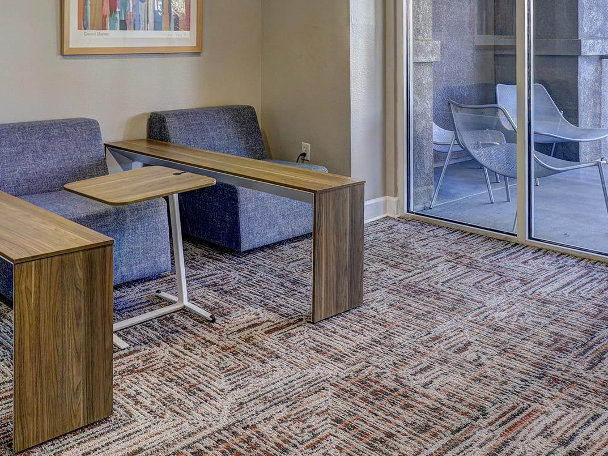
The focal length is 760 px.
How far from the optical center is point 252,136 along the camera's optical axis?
4095mm

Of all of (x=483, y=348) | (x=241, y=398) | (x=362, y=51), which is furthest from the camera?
(x=362, y=51)

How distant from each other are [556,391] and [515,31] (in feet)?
6.35

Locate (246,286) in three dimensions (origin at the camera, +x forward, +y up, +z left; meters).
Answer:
(3.11, -0.24, 0.24)

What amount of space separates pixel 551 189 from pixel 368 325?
4.74ft

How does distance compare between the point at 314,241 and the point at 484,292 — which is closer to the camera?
the point at 314,241

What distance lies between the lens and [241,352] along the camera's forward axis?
248 cm

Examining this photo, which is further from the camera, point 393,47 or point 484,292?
point 393,47

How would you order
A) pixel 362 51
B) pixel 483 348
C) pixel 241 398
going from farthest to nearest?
pixel 362 51
pixel 483 348
pixel 241 398

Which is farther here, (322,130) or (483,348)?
(322,130)

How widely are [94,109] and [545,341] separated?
2.16 meters

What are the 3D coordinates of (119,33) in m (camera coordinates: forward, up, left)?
(3.55, 0.94, 0.88)

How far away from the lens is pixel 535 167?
3792mm

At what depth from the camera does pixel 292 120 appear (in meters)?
4.22

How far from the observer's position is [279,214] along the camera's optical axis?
3680 millimetres

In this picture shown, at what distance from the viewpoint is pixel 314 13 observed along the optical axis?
13.1ft

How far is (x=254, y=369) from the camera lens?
2.37 meters

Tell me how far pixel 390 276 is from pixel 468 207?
94 centimetres

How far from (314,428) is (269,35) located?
271cm

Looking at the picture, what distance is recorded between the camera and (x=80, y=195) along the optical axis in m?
2.45

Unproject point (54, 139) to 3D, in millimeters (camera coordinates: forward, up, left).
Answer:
(3173, 384, 1076)

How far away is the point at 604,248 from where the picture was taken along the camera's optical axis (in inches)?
143

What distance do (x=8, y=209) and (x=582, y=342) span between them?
1.90 metres
